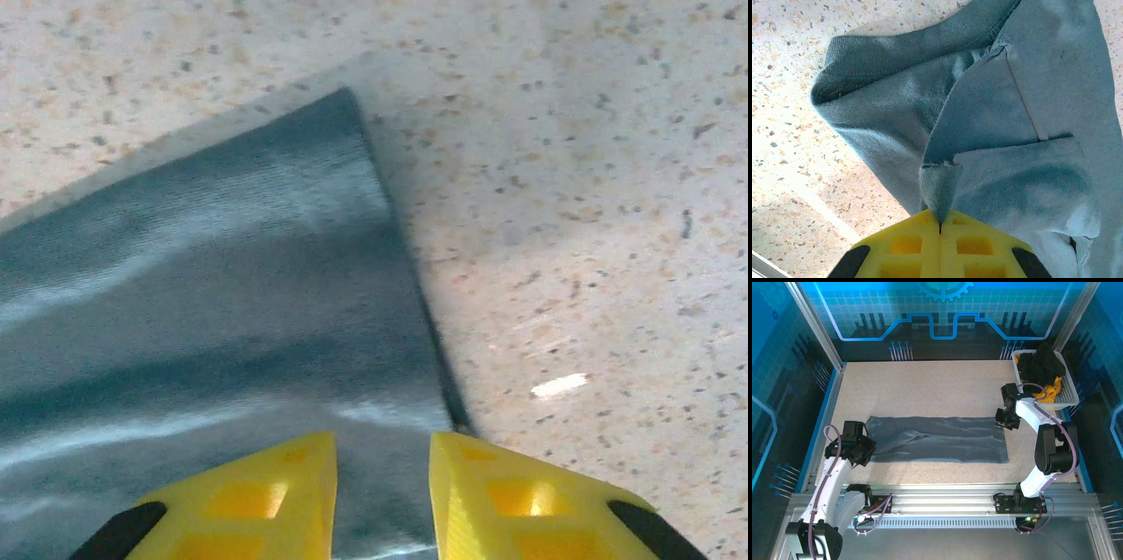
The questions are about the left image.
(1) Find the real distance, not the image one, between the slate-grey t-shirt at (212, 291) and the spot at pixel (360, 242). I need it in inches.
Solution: ~1.9 in
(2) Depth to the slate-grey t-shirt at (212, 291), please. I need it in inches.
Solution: ~5.3 in
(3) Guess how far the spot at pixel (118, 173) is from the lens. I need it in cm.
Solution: ~12.7 cm
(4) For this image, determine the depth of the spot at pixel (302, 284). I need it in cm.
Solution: ~13.3 cm
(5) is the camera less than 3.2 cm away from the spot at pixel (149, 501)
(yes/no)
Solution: No
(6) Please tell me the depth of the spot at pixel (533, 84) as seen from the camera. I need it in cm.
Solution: ~11.4 cm
